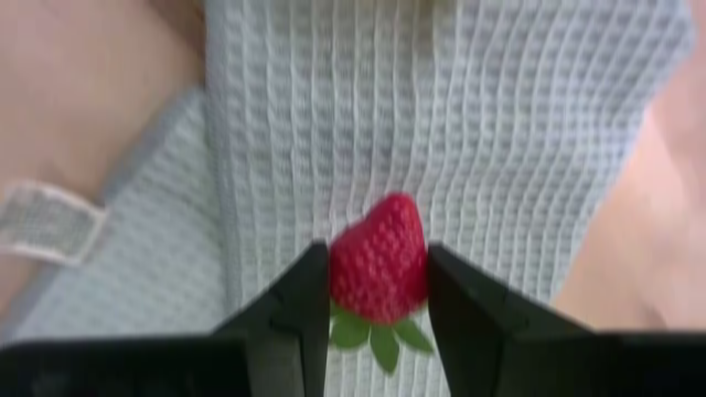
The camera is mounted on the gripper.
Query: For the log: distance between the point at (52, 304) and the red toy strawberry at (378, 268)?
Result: Roughly 0.135 m
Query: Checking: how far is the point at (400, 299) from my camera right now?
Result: Roughly 0.099 m
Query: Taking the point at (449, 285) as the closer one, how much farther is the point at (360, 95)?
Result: Roughly 0.056 m
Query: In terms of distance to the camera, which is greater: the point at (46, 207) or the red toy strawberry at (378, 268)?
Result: The point at (46, 207)
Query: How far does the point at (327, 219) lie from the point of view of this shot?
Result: Roughly 0.153 m
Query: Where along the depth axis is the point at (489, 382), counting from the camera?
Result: Roughly 0.066 m
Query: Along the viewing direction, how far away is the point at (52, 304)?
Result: Roughly 0.142 m
